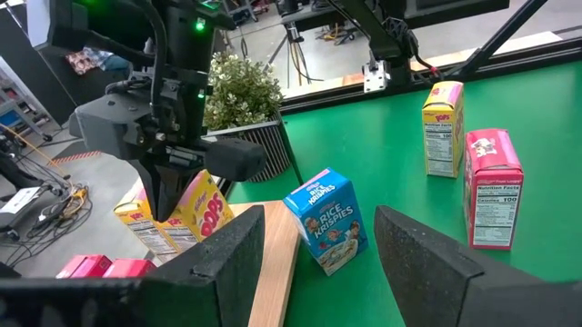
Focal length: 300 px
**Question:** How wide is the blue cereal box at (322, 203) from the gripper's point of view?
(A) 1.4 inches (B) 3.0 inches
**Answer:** (B)

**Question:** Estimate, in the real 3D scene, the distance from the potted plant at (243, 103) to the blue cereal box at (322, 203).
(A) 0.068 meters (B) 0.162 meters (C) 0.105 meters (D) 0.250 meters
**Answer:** (D)

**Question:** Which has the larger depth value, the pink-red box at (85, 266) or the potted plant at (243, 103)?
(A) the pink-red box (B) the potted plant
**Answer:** (B)

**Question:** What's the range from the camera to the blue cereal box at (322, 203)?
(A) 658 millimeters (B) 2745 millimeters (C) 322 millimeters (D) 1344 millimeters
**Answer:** (C)

